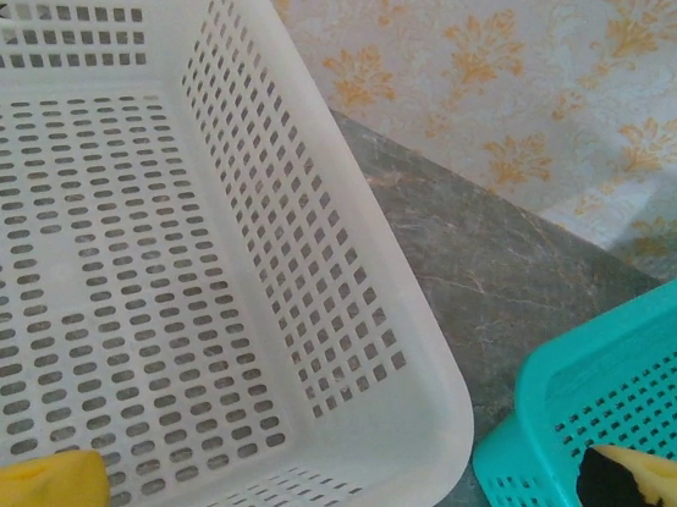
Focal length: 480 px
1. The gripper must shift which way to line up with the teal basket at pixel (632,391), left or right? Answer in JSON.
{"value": "right"}
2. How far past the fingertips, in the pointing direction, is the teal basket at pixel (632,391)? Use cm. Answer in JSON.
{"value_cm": 21.8}
